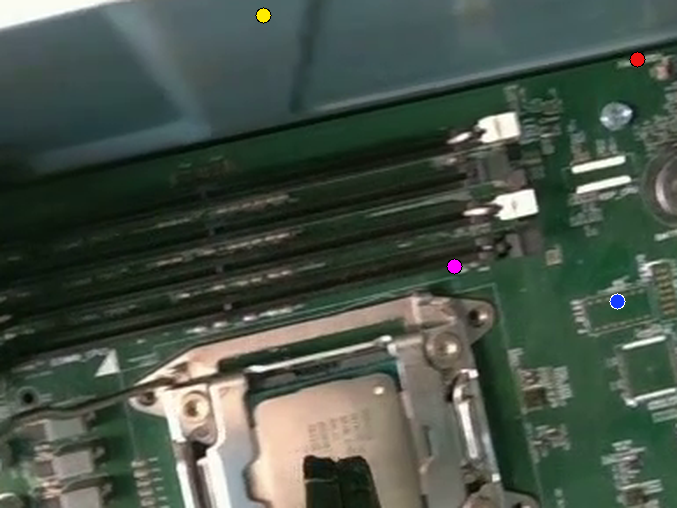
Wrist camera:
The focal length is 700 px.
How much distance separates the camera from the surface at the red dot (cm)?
20.1cm
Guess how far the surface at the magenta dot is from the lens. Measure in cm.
19.6cm
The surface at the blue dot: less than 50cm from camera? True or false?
true
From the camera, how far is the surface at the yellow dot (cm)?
9.7cm
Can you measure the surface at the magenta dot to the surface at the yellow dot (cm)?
11.4cm
